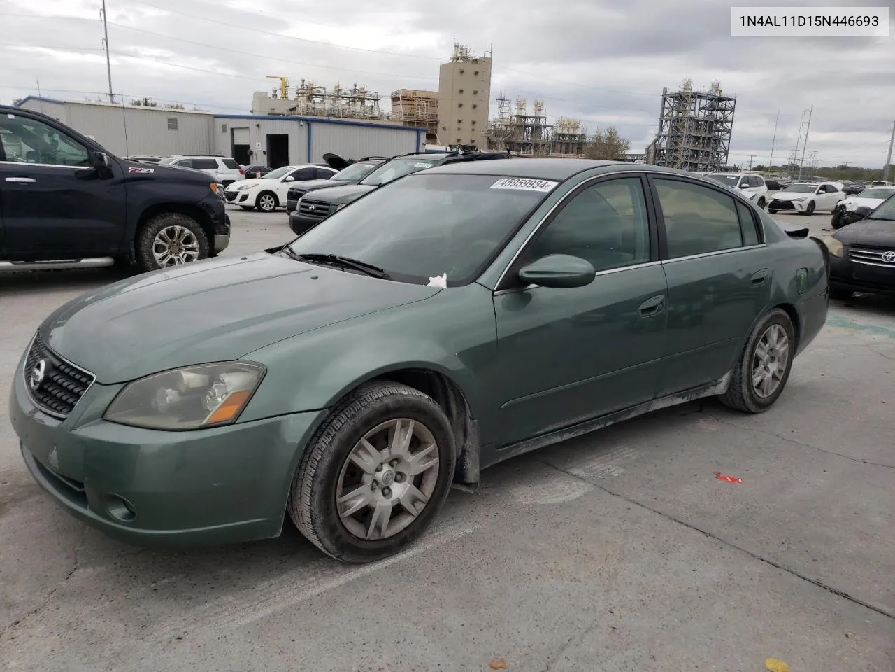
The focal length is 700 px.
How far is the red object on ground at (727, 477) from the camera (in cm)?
365.5
